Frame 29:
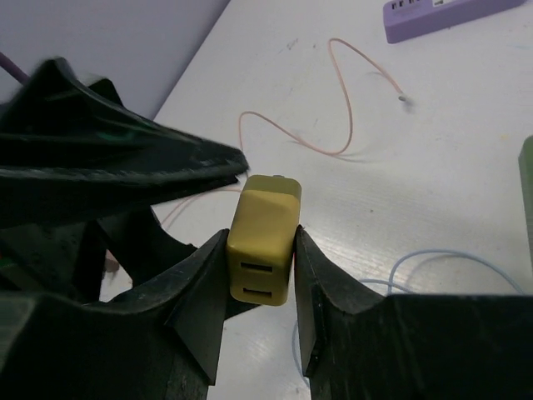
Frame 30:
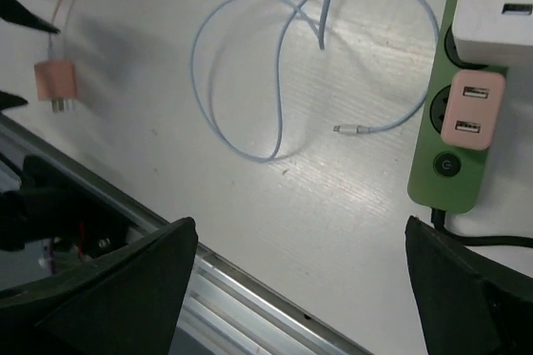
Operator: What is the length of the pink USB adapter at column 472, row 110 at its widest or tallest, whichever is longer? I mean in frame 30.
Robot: approximately 1.6 inches
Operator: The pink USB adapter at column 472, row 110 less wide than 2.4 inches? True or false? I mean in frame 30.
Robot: true
